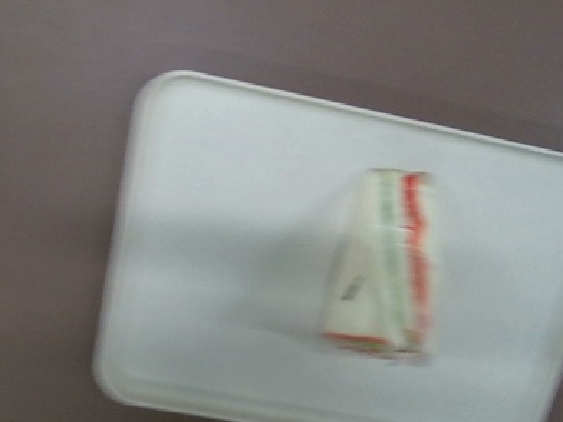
Let's figure out how wide the sandwich is. Report lengths in inches. Round it. Don't use digits.
=> three inches
What's your best estimate of how long the sandwich is? Report lengths in inches. Round it. Don't use digits.
=> six inches
depth from camera for the cream tray
Report lengths in inches. Round it. Don't use digits.
=> seventeen inches
What distance separates the sandwich from the camera? Report lengths in inches. Round it. Don't use digits.
=> seventeen inches
